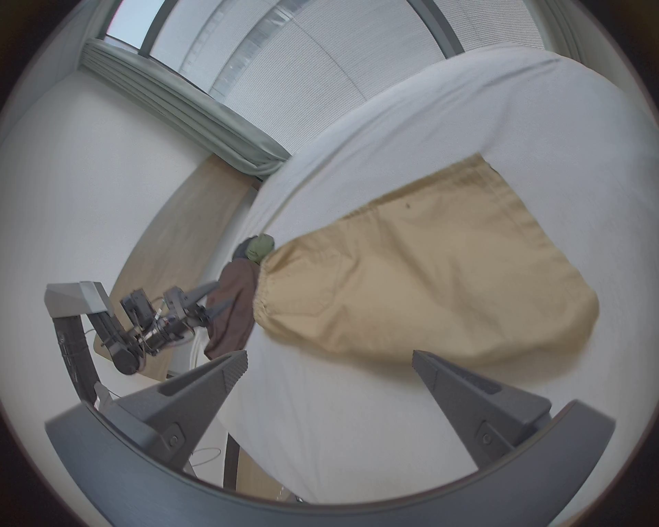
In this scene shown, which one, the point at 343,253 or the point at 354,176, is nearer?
the point at 343,253

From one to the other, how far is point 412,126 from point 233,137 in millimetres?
1193

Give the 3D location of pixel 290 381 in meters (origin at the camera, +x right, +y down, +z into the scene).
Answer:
(-0.062, 0.191, 0.255)

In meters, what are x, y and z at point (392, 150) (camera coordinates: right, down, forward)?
(0.147, -0.264, 0.357)

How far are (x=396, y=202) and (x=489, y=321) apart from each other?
0.673 feet

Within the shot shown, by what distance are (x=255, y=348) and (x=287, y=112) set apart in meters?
1.357

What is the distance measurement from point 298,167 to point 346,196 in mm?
598

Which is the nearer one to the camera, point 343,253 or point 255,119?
point 343,253

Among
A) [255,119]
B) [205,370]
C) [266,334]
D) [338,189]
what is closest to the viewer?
[205,370]

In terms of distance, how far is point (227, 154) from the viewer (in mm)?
1039

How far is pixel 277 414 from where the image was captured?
0.234m

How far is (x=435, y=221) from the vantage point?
212 mm

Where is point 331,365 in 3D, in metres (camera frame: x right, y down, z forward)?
(0.003, 0.140, 0.226)

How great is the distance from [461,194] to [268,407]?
45.3cm

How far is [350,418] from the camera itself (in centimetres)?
17.0

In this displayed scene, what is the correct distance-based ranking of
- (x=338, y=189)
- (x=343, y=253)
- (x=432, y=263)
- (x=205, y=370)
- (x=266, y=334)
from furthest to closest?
1. (x=338, y=189)
2. (x=266, y=334)
3. (x=343, y=253)
4. (x=432, y=263)
5. (x=205, y=370)

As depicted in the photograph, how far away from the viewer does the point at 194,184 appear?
0.917m

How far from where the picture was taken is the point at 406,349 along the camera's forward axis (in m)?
0.152

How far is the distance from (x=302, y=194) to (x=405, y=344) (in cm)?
55.5

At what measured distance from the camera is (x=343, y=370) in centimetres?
21.2

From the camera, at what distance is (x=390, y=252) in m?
0.240

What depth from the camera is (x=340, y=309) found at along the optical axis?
0.219 m
